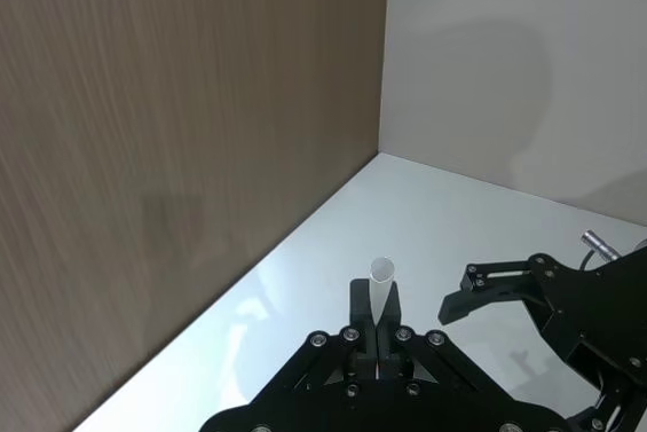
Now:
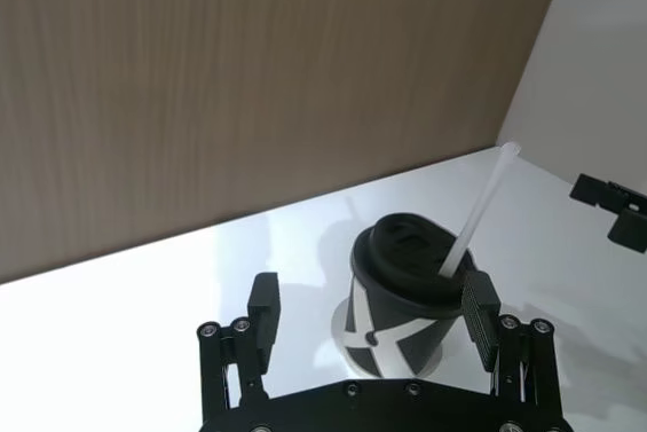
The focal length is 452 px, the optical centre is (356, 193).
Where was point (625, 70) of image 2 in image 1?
[468, 67]
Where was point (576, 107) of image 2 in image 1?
[437, 107]
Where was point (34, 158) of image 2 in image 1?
out of view
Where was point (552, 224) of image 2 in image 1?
[445, 227]
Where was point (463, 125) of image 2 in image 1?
[341, 153]
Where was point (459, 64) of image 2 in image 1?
[317, 109]
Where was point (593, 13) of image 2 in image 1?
[425, 21]
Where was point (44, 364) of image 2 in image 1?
out of view
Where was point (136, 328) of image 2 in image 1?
out of view
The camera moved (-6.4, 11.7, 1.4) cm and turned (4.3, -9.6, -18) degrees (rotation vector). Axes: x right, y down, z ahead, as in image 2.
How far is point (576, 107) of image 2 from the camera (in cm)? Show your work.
In image 1: (437, 107)
Lens distortion: small
Corrected for the turn = (437, 107) rotated by (-4.3, 9.6, 18) degrees = (535, 180)
Parallax in y = 180 - 107 = 73 px
Pixels from centre = 180 - 193 = -13 px
Depth = (focal length * move down - pixels from centre * move ahead) / parallax = (452 * 11.7 - (-13) * 1.4) / 73 = (5288.4 - (-18.2)) / 73 = 5306.6 / 73 = 72.7 cm
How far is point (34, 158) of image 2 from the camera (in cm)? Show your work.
In image 1: out of view, so can't triangulate
Depth by eye: about 30.9 cm
